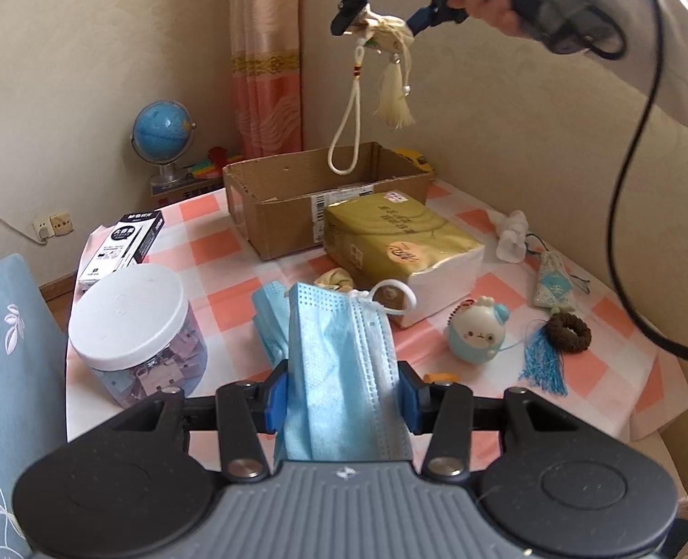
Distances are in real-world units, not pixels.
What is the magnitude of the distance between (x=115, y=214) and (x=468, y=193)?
1.223 meters

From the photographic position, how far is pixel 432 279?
26.8cm

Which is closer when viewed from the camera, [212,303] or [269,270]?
[212,303]

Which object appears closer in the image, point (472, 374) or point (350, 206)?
point (472, 374)

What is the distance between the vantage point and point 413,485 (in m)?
0.054

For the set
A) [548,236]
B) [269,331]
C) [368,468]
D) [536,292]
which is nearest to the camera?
[368,468]

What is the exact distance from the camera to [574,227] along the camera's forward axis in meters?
0.371

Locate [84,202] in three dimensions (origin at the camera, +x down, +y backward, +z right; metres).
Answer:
(-0.294, -0.979, -0.972)

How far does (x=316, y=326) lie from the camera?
0.444ft

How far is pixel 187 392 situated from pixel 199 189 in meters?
0.942

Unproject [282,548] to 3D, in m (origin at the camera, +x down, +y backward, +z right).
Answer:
(0.041, -0.039, -0.009)

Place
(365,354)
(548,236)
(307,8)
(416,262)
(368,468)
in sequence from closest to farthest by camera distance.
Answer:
(368,468) → (365,354) → (416,262) → (548,236) → (307,8)

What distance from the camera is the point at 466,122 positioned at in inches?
18.49

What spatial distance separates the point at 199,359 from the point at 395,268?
0.556 feet

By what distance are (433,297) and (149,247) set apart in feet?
1.123

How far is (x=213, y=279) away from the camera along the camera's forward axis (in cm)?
34.0

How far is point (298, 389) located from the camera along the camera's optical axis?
0.399 ft

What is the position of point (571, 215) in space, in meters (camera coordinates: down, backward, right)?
(-0.087, -0.371, 0.299)

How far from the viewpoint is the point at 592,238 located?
351 millimetres

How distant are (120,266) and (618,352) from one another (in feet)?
1.759

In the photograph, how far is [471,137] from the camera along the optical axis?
475mm

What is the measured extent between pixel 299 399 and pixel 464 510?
8.3cm

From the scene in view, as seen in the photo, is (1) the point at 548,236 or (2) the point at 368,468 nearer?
(2) the point at 368,468
